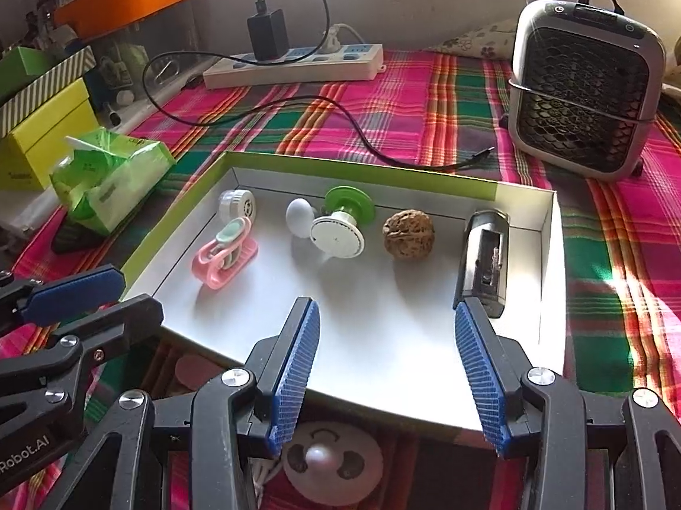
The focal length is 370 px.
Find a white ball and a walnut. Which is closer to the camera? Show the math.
White ball: pixel (299, 215), depth ≈ 22.4 cm
Walnut: pixel (409, 234), depth ≈ 20.0 cm
Depths: 20.0 < 22.4
Answer: walnut
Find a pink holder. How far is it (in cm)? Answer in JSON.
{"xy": [224, 254], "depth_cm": 20.5}
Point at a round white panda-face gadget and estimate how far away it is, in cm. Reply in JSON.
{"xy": [334, 464], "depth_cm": 12.0}
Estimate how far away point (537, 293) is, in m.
0.192
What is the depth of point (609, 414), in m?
0.065
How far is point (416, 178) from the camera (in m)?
0.229
